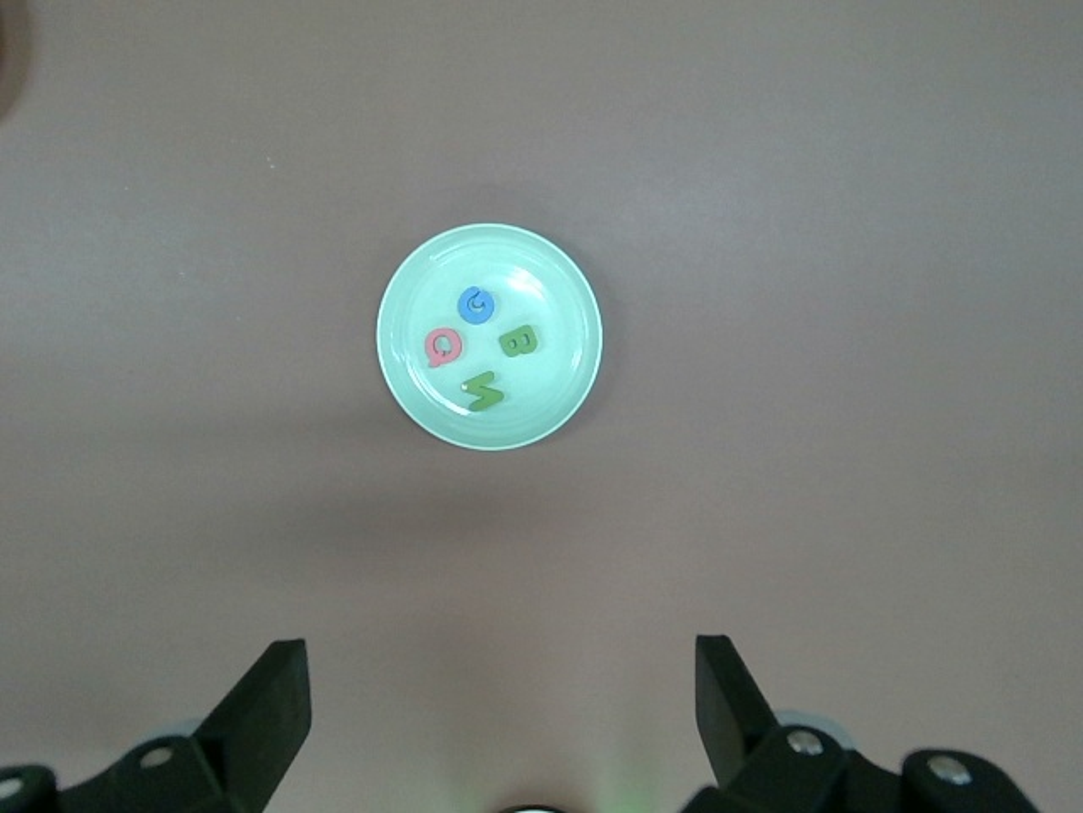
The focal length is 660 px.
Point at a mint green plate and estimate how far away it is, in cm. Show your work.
Location: (491, 320)
Edge pixels: (489, 224), (489, 449)
Size in the image = 449 − 224 = 225 px
Real size ≈ 19.8 cm
Distance = focal length × real size / size in the image = 660 × 19.8 / 225 = 58.1 cm
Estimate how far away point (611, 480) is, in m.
0.619
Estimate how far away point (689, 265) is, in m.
0.585
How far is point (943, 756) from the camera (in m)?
0.097
